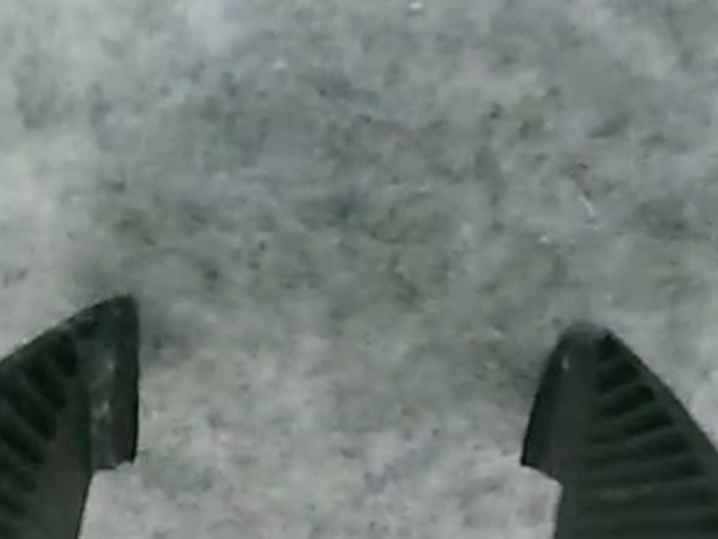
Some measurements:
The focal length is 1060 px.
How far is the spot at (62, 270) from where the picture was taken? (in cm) Around 11.4 cm.
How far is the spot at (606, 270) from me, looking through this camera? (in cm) Around 12.3 cm.
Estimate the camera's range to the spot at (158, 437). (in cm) Around 12.5 cm.
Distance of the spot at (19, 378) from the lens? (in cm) Around 10.1 cm.
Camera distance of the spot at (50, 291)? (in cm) Around 11.5 cm.
